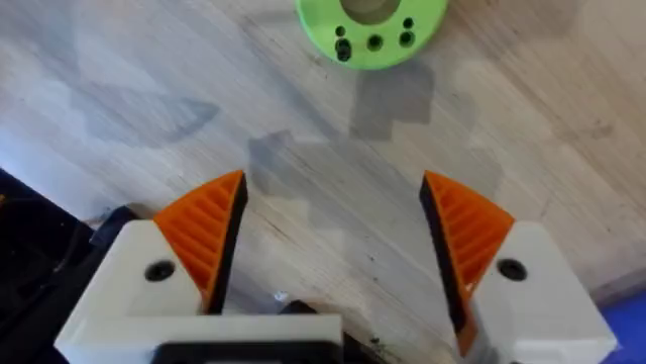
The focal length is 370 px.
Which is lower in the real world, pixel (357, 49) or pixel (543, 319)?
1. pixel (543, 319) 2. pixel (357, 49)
2
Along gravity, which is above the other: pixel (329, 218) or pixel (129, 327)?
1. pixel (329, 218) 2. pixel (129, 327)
2
